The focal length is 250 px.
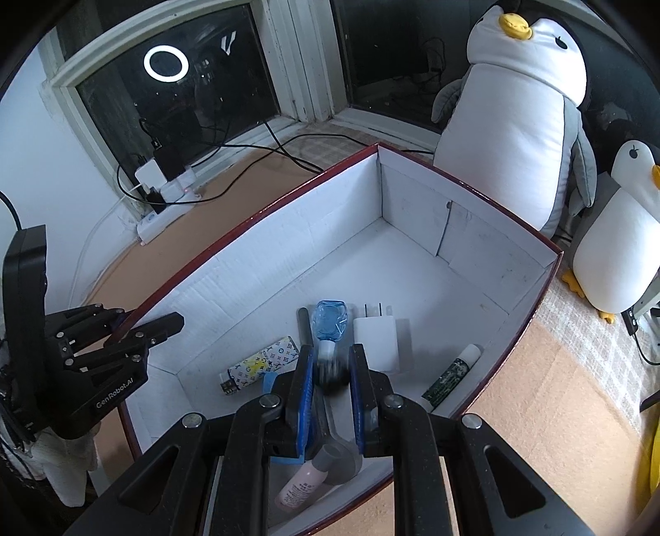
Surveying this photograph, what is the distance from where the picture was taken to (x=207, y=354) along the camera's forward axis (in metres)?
0.24

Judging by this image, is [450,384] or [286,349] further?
[286,349]

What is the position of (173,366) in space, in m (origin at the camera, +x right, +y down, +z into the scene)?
(-0.167, 0.085, 0.221)

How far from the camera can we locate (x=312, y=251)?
25.9 centimetres

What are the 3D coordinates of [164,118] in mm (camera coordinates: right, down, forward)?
(-307, -309, 315)

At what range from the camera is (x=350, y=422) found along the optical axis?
7.44 inches

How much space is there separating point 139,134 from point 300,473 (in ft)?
1.74

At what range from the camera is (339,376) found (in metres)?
0.11

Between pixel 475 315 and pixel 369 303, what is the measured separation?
0.350 ft

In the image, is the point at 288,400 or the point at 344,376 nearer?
the point at 288,400

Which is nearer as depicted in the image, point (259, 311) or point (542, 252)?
point (542, 252)

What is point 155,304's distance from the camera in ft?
0.54

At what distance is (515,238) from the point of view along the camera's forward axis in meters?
0.16

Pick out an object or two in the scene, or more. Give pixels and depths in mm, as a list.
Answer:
- white charger (375, 342): 198 mm
- blue bottle (330, 320): 225 mm
- pink bottle (301, 487): 144 mm
- box (495, 231): 171 mm
- small dark cylinder (330, 375): 114 mm

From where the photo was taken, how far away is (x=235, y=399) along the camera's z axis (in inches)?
8.30

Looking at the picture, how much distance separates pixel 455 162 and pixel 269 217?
0.21 metres

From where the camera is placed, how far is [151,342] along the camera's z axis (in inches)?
6.03

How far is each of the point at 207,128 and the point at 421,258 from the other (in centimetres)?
48.4
